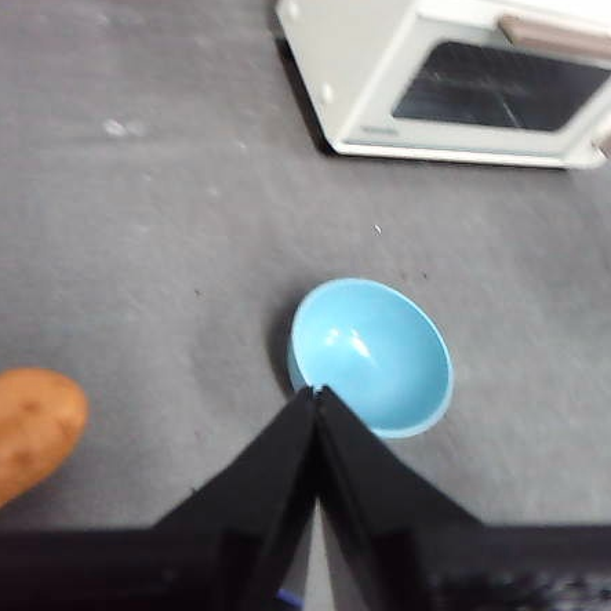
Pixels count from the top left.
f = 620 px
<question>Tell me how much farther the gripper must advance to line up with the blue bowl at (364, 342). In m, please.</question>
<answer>about 0.328 m</answer>
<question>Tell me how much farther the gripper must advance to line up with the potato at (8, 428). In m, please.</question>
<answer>about 0.163 m</answer>
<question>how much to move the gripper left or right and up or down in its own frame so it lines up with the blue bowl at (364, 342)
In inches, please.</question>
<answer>1.5 in right, then 5.6 in down</answer>
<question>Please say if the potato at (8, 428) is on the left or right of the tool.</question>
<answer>left</answer>
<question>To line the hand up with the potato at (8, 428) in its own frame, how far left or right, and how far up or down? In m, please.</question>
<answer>0.153 m left, then 0.108 m down</answer>
